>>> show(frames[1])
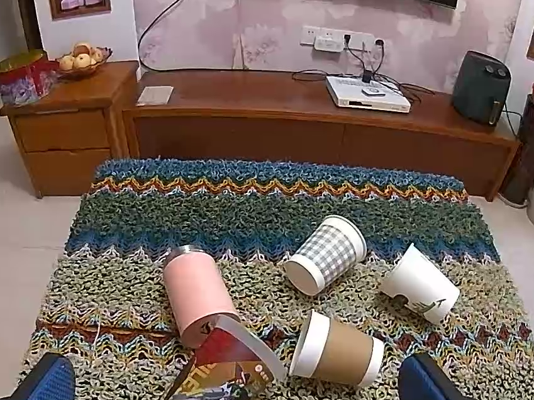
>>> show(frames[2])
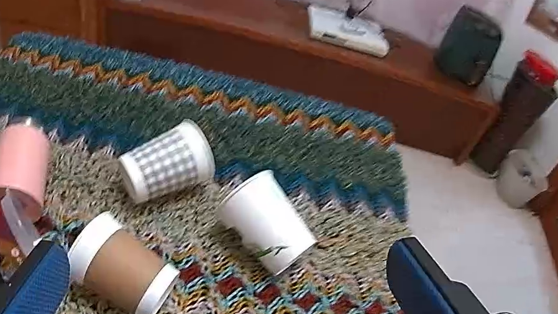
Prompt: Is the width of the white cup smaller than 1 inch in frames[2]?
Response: No

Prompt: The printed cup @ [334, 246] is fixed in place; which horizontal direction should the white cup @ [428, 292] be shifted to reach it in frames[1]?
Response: Left

